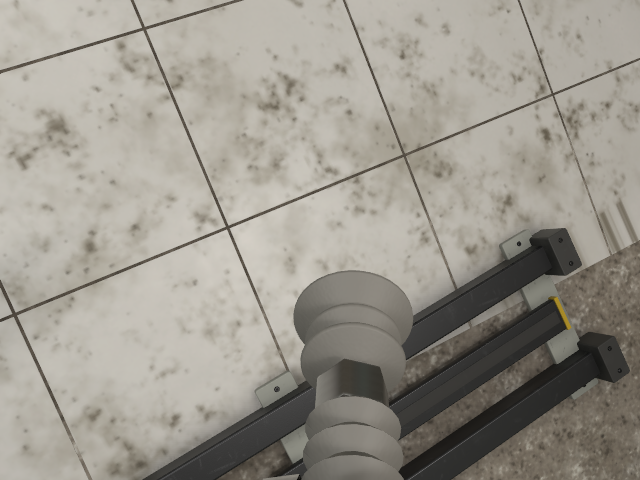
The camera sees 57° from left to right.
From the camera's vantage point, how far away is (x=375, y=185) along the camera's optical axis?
36.48 inches

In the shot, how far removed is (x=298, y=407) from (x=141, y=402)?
21.9cm

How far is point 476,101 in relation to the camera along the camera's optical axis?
38.59 inches

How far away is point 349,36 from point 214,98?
0.236 meters

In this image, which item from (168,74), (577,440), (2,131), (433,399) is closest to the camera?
(2,131)

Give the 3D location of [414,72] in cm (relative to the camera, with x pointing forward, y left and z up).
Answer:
(95.0, -15.2, 26.9)

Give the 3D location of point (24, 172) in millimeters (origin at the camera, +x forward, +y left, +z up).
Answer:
(787, 394, 90)

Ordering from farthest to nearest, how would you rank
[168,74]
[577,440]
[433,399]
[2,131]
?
[577,440] > [433,399] > [168,74] > [2,131]

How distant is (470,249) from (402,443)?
32.9 centimetres

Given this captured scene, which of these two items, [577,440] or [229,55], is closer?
[229,55]

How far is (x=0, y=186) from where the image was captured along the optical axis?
0.779 metres

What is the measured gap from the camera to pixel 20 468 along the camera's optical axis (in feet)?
2.551

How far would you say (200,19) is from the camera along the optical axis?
0.857m

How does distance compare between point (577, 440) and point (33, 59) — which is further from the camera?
point (577, 440)

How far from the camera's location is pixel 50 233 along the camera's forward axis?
79.4 centimetres

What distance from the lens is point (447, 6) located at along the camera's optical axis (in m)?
0.970

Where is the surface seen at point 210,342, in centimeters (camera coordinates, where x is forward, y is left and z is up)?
(85.0, 15.7, -14.7)

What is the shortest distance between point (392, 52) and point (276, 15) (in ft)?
0.630

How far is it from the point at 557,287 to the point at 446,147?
313 millimetres

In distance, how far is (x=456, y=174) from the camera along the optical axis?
0.966 meters

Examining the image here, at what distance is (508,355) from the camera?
95.4 centimetres

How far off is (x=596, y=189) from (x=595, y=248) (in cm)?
10.4

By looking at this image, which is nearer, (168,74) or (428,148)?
(168,74)
